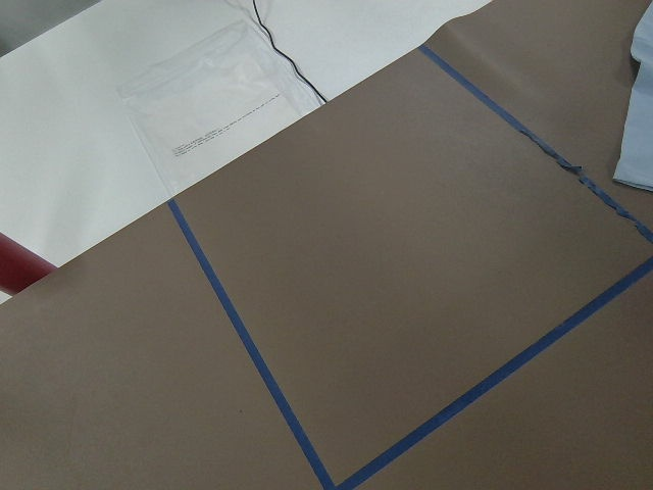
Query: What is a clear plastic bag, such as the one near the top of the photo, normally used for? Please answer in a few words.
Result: Holding or packaging items
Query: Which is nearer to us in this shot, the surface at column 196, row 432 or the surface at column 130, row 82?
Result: the surface at column 196, row 432
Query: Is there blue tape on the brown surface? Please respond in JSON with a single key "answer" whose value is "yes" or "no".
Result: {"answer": "yes"}
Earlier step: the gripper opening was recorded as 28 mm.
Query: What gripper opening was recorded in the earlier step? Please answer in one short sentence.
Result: The recorded gripper opening was 28 mm.
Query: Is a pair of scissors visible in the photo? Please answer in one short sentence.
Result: No, there is no pair of scissors visible in the photo.
